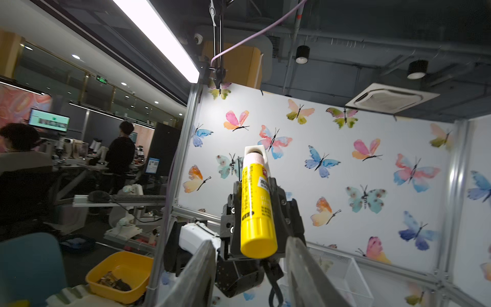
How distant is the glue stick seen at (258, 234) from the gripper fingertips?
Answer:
2 cm
